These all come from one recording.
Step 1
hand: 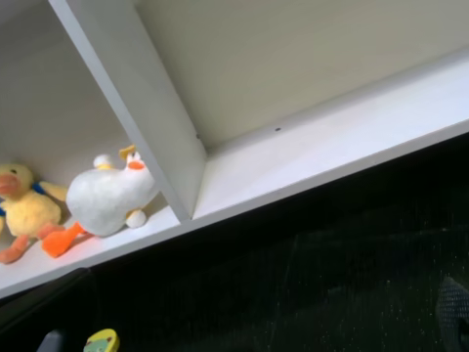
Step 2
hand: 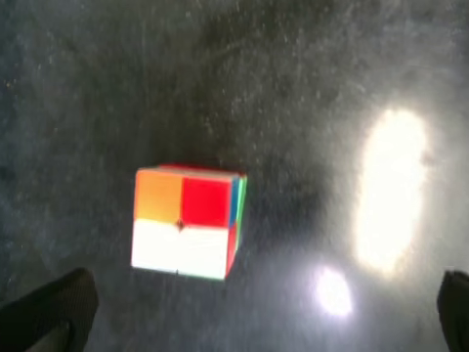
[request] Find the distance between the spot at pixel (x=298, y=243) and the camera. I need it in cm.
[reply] About 20.3 centimeters from the camera.
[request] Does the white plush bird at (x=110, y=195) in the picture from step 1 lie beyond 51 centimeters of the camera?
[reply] No
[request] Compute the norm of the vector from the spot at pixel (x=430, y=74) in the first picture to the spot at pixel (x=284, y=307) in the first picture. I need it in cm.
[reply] Close to 35.2 centimeters.
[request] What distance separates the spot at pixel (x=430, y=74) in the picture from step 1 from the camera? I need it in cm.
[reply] 41.0 centimeters.
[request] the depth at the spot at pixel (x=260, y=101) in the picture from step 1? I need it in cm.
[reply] Roughly 47.6 centimeters from the viewpoint.
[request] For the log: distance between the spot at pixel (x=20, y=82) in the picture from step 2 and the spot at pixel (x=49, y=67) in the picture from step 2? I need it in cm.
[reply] Roughly 2.4 centimeters.
